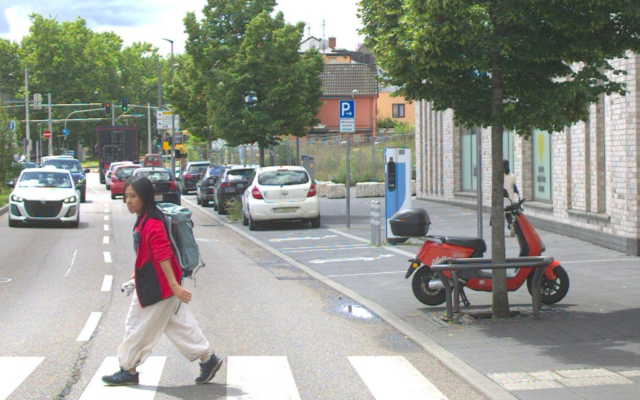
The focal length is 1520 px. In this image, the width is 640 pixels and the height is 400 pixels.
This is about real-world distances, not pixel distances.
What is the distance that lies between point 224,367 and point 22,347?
311cm

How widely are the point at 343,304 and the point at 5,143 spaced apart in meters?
35.6

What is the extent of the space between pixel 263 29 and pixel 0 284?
814 inches

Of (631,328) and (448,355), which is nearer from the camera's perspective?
(448,355)

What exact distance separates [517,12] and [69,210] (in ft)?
80.4

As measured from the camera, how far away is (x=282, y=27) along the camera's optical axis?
4107 cm

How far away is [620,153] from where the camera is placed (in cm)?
2570

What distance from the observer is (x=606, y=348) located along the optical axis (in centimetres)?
1283

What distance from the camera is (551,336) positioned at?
45.3ft

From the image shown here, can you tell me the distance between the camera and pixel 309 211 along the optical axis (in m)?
35.6

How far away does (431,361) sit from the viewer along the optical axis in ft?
41.8

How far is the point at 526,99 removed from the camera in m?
15.6

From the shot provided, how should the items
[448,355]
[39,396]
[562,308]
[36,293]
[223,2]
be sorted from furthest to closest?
[223,2], [36,293], [562,308], [448,355], [39,396]

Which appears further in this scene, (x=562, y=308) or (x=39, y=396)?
(x=562, y=308)

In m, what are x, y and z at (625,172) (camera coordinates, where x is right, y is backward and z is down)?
(4.95, -24.56, -0.45)

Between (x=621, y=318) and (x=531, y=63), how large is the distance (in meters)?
2.70

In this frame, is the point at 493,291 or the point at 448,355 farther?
the point at 493,291

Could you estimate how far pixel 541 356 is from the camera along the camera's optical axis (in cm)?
1265

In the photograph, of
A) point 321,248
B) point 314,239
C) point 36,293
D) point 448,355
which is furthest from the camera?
point 314,239

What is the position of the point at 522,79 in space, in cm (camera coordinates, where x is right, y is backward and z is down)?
(217, -1626, -128)

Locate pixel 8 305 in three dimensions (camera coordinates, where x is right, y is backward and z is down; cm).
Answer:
(-355, -1735, 119)

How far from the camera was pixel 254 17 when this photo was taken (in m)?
41.8

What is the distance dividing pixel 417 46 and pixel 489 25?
79 centimetres
